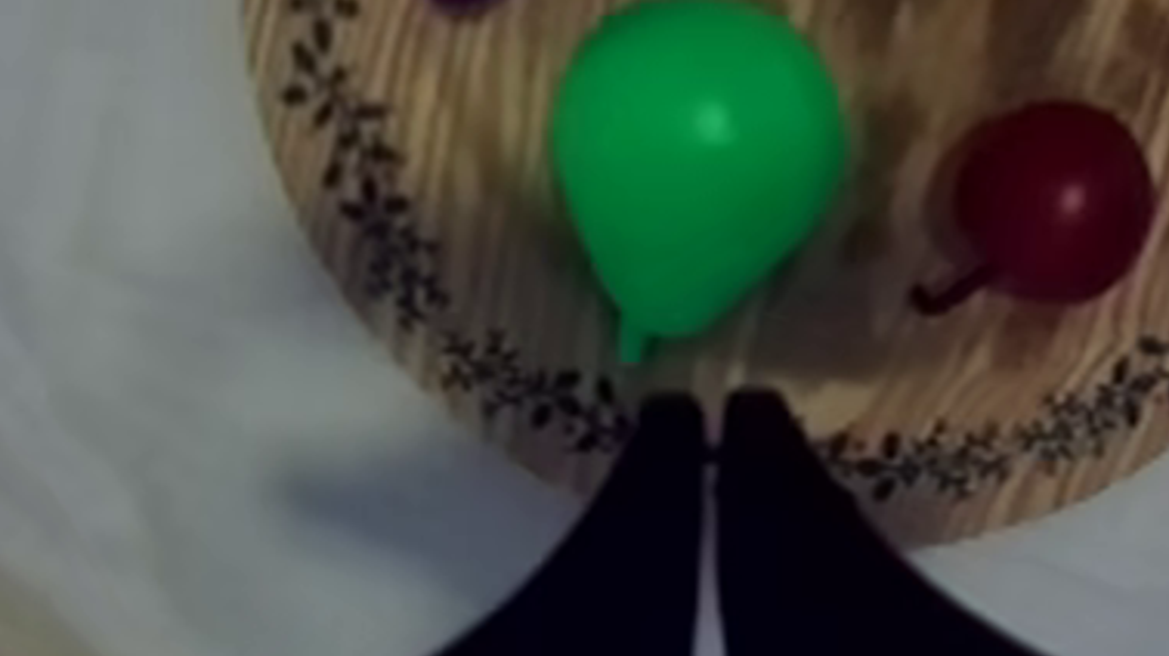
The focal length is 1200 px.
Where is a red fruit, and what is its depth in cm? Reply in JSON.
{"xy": [1049, 202], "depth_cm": 27.6}
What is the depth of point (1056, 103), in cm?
28.4
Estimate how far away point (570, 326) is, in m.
0.33
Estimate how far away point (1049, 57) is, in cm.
31.2
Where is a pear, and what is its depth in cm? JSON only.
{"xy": [697, 153], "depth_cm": 26.3}
